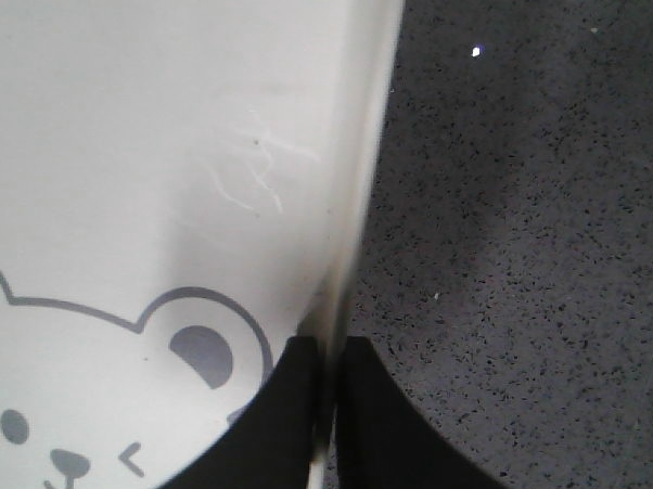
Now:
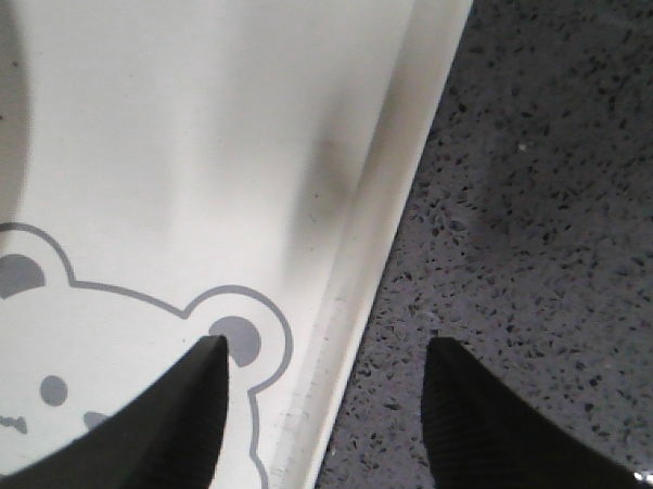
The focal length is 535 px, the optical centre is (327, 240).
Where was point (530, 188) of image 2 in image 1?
[516, 196]
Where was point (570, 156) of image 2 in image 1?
[536, 179]
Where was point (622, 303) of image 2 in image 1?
[574, 263]
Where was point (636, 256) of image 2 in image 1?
[579, 235]
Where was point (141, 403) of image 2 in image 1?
on the gripper
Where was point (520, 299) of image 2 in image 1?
[514, 260]
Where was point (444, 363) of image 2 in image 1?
on the gripper
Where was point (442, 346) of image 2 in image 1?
on the gripper
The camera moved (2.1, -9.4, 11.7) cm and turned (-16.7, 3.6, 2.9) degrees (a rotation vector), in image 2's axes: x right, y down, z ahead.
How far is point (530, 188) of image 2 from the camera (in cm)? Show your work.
In image 1: (516, 196)
Lens distortion: small
Without the rotation = (516, 196) rotated by (16.7, -3.6, -2.9) degrees = (484, 24)
Parallax in y = 24 - 188 = -164 px
Pixels from centre = 24 - 240 = -216 px
Depth = (focal length * move down - pixels from centre * move ahead) / parallax = (535 * (-9.4) - (-216) * 11.7) / (-164) = (-5029 - (-2527.2)) / (-164) = -2501.8 / (-164) = 15.3 cm
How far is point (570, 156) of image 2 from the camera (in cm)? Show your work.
In image 1: (536, 179)
Lens distortion: small
Without the rotation = (536, 179) rotated by (16.7, -3.6, -2.9) degrees = (506, 3)
Parallax in y = 3 - 156 = -153 px
Pixels from centre = 3 - 240 = -237 px
Depth = (focal length * move down - pixels from centre * move ahead) / parallax = (535 * (-9.4) - (-237) * 11.7) / (-153) = (-5029 - (-2772.9)) / (-153) = -2256.1 / (-153) = 14.7 cm
